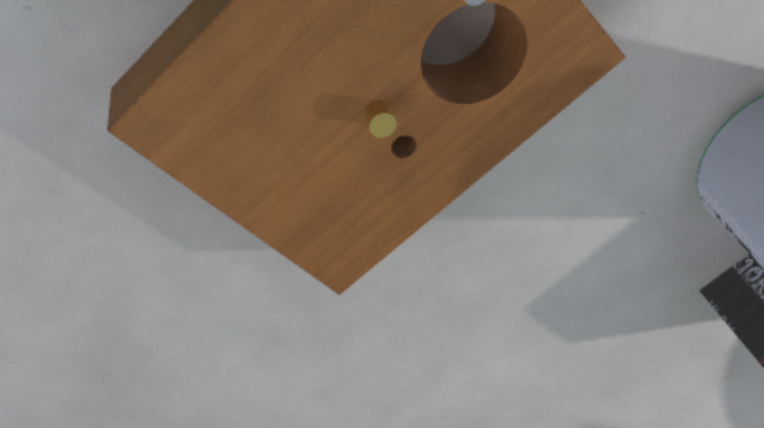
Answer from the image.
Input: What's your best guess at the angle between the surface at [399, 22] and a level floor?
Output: 0°
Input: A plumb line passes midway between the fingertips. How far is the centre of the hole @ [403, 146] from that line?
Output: 3.1 inches
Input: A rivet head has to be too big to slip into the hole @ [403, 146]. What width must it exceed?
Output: 0.4 inches
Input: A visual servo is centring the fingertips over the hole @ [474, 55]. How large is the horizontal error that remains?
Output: 3.6 inches
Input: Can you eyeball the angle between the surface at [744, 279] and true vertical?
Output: 0°
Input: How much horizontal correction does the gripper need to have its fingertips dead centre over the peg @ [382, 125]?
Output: 2.4 inches
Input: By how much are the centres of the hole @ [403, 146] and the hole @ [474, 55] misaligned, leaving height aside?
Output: 1.7 inches
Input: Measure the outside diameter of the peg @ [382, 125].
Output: 0.4 inches
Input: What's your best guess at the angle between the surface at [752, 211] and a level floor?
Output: 90°
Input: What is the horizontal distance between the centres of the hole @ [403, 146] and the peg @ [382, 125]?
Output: 0.8 inches
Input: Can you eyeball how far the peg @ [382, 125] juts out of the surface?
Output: 0.4 inches
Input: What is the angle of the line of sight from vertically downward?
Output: 38°
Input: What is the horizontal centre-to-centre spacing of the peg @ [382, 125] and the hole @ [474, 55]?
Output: 1.6 inches
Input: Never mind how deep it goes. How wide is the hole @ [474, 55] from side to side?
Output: 1.5 inches
